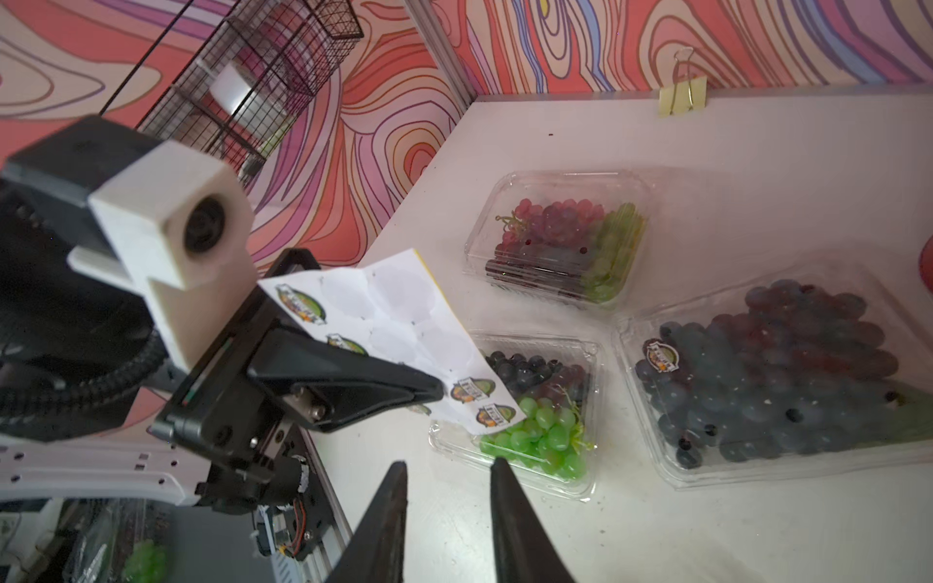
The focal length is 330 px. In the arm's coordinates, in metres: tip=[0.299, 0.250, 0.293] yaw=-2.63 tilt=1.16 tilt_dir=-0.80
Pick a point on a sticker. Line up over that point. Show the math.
Sticker: pixel (471, 389)
Spot straight below the gripper: (609, 527)
Error right in the picture ~ -0.011 m
Error up in the picture ~ 0.037 m
Picture right, in the arm's axes = (cos(yaw), sin(yaw)) = (cos(-2.63), sin(-2.63)) = (-0.872, -0.490)
Picture up, in the arm's axes = (-sin(yaw), cos(yaw)) = (0.490, -0.872)
Move = error right * picture right + error up * picture up = -0.011 * (-0.872, -0.490) + 0.037 * (0.490, -0.872) = (0.028, -0.027) m
Goal = tip + move = (0.299, 0.250) + (0.028, -0.027) = (0.327, 0.223) m
Distance to move = sqrt(0.028**2 + (-0.027)**2) = 0.039 m
Lined up already (within 0.02 m)? 0.039 >= 0.02, so no
